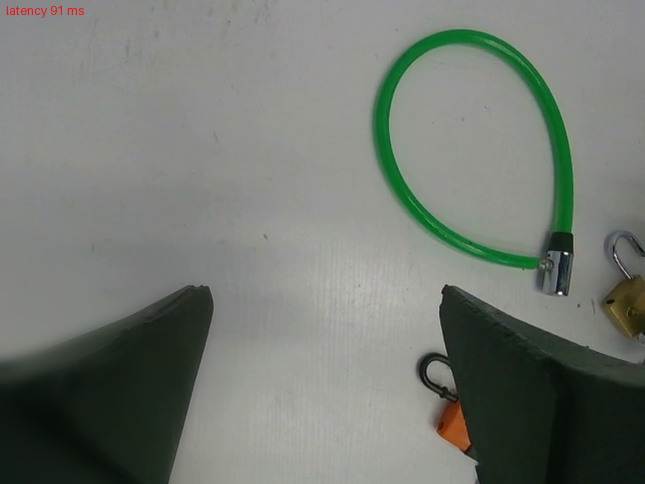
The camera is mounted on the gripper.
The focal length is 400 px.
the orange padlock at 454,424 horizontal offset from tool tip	Right 11 centimeters
